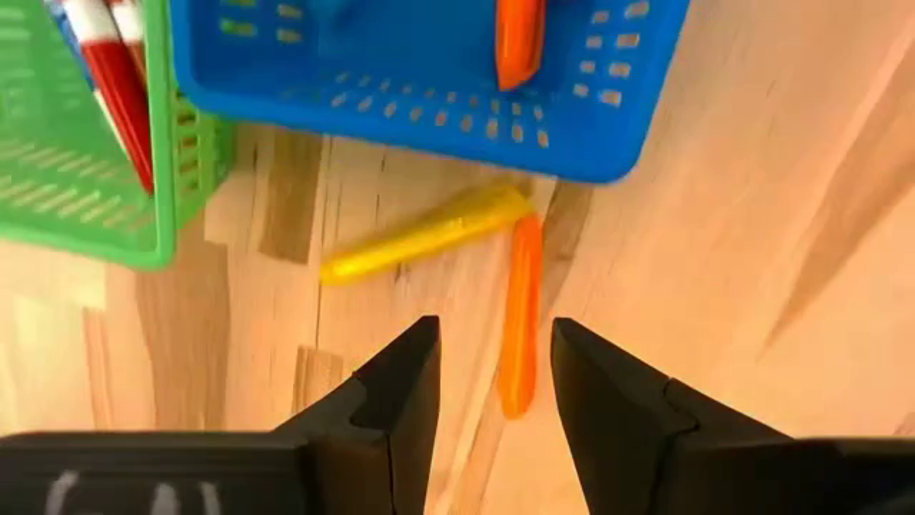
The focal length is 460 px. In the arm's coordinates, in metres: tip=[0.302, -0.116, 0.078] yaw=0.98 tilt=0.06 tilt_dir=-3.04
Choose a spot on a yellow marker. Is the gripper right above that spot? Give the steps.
Yellow marker: at (426, 239)
Spot straight below the gripper: (495, 252)
Offset right in the image ≈ -0.027 m
Offset up in the image ≈ 0.007 m
Image right, in the arm's axes = (cos(yaw), sin(yaw)) = (cos(0.98), sin(0.98)) = (0.557, 0.830)
Image up, in the arm's axes = (-sin(yaw), cos(yaw)) = (-0.830, 0.557)
Move = offset right * image right + offset up * image up = -0.027 * (0.557, 0.830) + 0.007 * (-0.830, 0.557) = (-0.021, -0.019) m
Target = tip + move = (0.302, -0.116) + (-0.021, -0.019) = (0.281, -0.135) m
Distance to move = sqrt((-0.021)^2 + (-0.019)^2) = 0.028 m
Lined up (within 0.02 m)? 0.028 >= 0.02, so no
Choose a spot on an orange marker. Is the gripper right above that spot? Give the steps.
Orange marker: at (521, 309)
Spot straight below the gripper: (495, 252)
Offset right in the image ≈ 0.011 m
Offset up in the image ≈ -0.023 m
Image right, in the arm's axes = (cos(yaw), sin(yaw)) = (cos(0.98), sin(0.98)) = (0.557, 0.830)
Image up, in the arm's axes = (-sin(yaw), cos(yaw)) = (-0.830, 0.557)
Move = offset right * image right + offset up * image up = 0.011 * (0.557, 0.830) + (-0.023) * (-0.830, 0.557) = (0.025, -0.004) m
Target = tip + move = (0.302, -0.116) + (0.025, -0.004) = (0.327, -0.120) m
Distance to move = sqrt(0.025^2 + (-0.004)^2) = 0.025 m
Lined up (within 0.02 m)? 0.025 >= 0.02, so no
